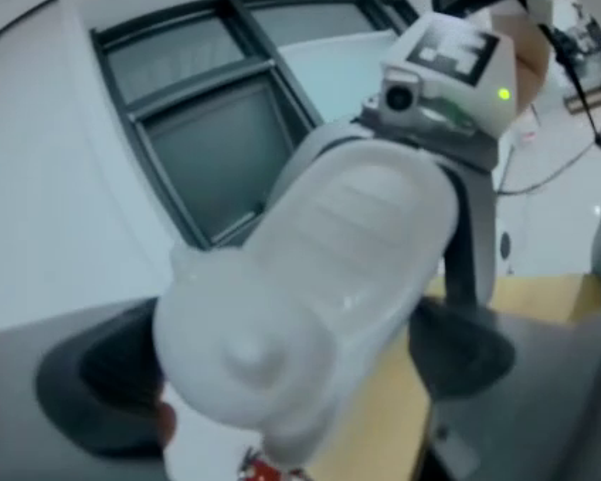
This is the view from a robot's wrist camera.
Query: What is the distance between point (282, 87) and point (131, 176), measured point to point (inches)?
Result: About 38 in.
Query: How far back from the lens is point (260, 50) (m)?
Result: It's 0.98 m away.
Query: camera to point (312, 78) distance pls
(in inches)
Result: The camera is 48 in from point (312, 78).
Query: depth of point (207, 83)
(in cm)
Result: 88 cm.
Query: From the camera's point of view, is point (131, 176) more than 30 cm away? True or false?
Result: True.
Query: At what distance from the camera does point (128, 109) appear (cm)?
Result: Estimated at 75 cm.
